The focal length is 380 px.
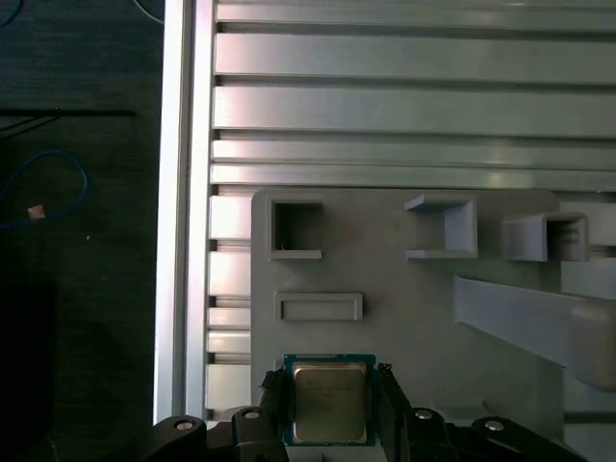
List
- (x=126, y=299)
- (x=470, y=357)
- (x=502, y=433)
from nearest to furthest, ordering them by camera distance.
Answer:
(x=502, y=433)
(x=470, y=357)
(x=126, y=299)

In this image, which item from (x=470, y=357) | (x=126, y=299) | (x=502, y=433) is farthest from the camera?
(x=126, y=299)

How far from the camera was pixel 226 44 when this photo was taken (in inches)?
10.89

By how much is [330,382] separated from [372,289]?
0.12m

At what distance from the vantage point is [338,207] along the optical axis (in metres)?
0.27

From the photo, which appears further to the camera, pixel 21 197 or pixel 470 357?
pixel 21 197

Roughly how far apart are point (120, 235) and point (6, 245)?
342mm

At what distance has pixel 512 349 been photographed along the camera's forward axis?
0.27 meters

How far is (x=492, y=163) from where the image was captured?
0.905 ft

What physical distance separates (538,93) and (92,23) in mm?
1326

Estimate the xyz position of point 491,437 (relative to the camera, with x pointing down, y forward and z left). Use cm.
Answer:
(5.4, 10.1, -4.9)

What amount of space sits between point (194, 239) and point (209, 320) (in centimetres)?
5.8

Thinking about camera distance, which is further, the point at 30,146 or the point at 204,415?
the point at 30,146

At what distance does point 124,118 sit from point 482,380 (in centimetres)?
119.9

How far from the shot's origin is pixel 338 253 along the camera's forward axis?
0.27 metres

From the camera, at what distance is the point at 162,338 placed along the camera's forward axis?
26.8cm

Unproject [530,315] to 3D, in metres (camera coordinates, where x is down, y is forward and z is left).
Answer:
(0.038, 0.179, -0.106)

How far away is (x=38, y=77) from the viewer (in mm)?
1150

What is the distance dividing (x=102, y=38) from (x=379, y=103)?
1.22 m

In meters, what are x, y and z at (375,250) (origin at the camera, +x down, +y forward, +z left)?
(0.010, 0.265, -0.047)

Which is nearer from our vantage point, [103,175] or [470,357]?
[470,357]

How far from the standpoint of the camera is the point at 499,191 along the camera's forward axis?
0.27 meters

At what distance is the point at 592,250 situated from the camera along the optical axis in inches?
10.81
